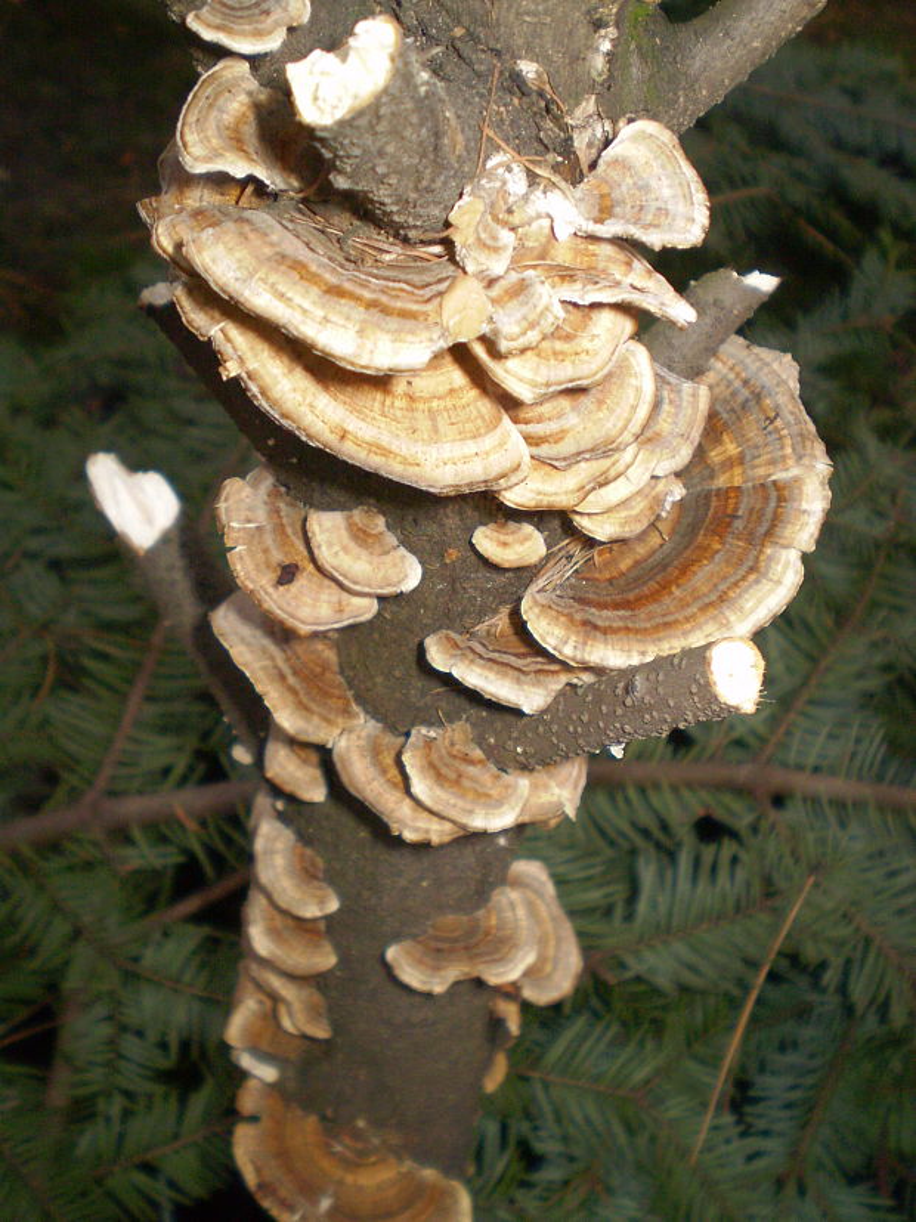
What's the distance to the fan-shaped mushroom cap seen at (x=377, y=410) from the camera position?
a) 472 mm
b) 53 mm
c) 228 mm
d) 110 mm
c
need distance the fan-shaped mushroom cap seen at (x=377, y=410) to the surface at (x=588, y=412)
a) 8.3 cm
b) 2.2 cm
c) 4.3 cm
c
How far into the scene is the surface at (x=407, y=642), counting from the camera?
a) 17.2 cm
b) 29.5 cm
b
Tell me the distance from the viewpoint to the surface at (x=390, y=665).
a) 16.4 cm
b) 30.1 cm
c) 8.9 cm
b
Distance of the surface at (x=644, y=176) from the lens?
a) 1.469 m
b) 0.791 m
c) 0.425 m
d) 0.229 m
d
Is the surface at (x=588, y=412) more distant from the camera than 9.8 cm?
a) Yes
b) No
a
